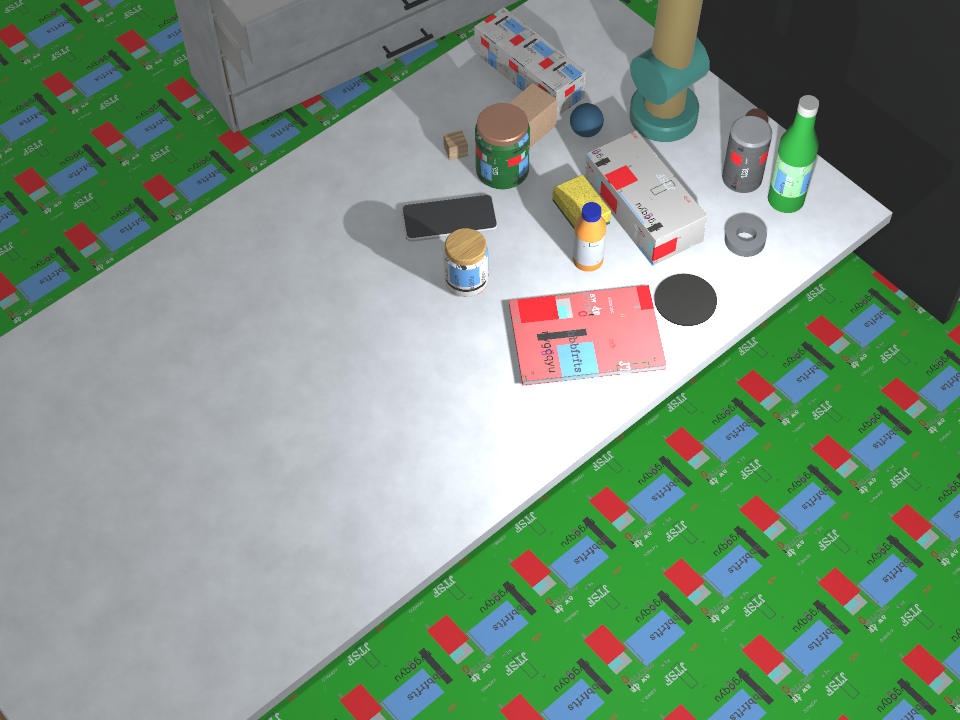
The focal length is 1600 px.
Find the distance between the cube @ (x=455, y=145) and the camera. (Unit: cm) Tell me briefly. Answer: Looking through the camera, the cube @ (x=455, y=145) is about 263cm away.
What's the distance to the sponge @ (x=576, y=198) from the camera position? (Unit: cm) Tell me briefly. Answer: The distance between the lens and the sponge @ (x=576, y=198) is 257cm.
From where this photo was taken, how far away is the surface at (x=681, y=84)? (Unit: cm) Use a full sentence. Answer: The camera's distance to the surface at (x=681, y=84) comes out to 257cm.
So how far away from us is the surface at (x=747, y=152) in this picture? (Unit: cm) Tell me briefly. Answer: The surface at (x=747, y=152) lies at roughly 252cm from the camera.
Distance of the can @ (x=746, y=154) from the lens? (Unit: cm) Use a full sentence. Answer: In this image, the depth of the can @ (x=746, y=154) is roughly 253cm.
How far does the camera sit from the surface at (x=611, y=183)? (Unit: cm) Tell me briefly. Answer: The surface at (x=611, y=183) appears at a camera distance of 254cm.
What's the z-distance of the surface at (x=565, y=65) from the camera? (Unit: cm) Tell me briefly. Answer: From the lens, the surface at (x=565, y=65) is about 268cm away.
